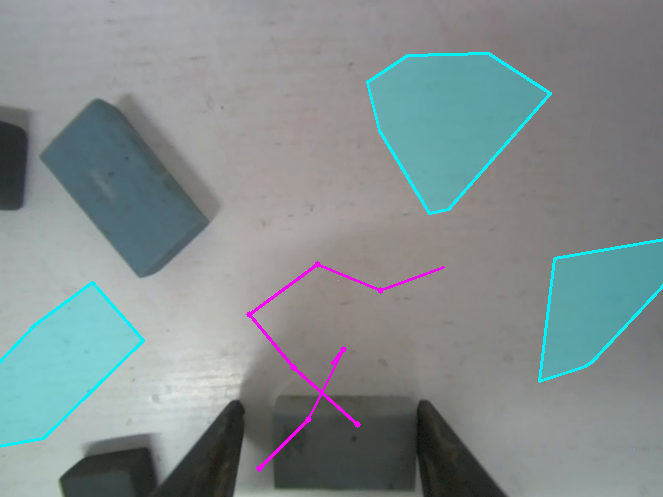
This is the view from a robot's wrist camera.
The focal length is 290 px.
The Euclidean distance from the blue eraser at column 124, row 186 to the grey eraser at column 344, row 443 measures 9cm.
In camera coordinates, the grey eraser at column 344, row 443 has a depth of 8cm.
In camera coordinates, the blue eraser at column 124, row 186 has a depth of 8cm.
